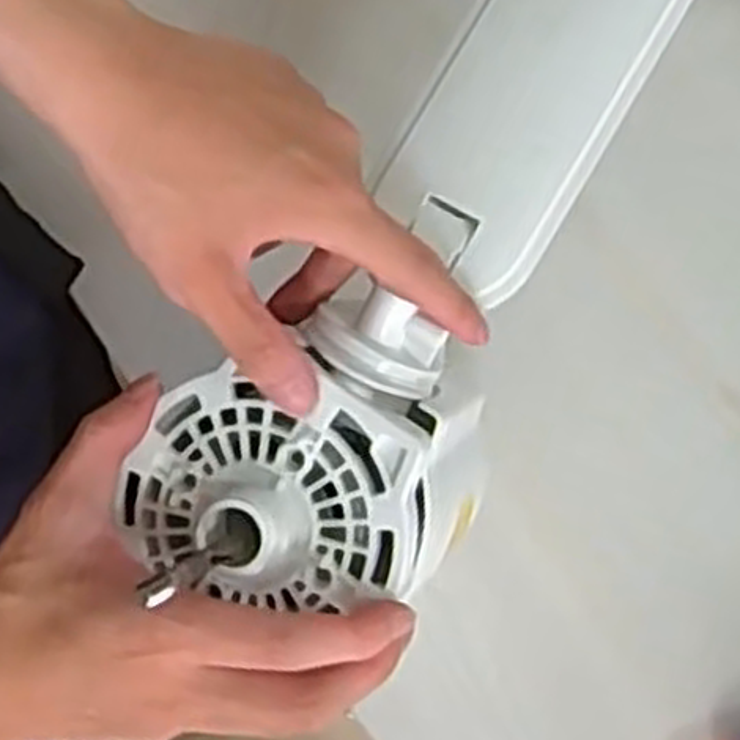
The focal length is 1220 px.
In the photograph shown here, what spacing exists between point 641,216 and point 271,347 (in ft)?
0.90

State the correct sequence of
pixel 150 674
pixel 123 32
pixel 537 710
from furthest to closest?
pixel 537 710 > pixel 150 674 > pixel 123 32

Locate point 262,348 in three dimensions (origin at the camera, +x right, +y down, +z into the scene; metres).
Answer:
(-0.037, -0.007, 0.413)

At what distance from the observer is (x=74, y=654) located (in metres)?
0.42

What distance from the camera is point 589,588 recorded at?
59.4 centimetres

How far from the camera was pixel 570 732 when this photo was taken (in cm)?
57.2

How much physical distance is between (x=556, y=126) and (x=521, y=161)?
1.9 cm

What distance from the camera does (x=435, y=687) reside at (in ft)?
1.89

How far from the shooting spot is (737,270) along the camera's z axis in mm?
612

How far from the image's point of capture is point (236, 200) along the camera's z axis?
1.276 ft

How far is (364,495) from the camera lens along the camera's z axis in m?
0.43

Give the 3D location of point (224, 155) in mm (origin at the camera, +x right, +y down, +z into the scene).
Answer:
(-46, -68, 384)

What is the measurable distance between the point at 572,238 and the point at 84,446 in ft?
0.94

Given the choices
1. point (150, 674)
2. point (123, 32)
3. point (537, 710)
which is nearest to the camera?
point (123, 32)

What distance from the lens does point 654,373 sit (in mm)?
610

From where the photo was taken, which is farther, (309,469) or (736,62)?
(736,62)

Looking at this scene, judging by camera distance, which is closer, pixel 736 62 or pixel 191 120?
pixel 191 120

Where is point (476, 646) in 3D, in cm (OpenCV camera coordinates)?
(5.1, 13.2, 58.4)

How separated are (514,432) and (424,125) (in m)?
0.20

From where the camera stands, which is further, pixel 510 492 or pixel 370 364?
pixel 510 492

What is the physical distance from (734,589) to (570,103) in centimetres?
26.5

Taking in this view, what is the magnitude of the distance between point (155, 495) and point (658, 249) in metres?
0.30

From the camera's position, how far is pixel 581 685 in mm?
579
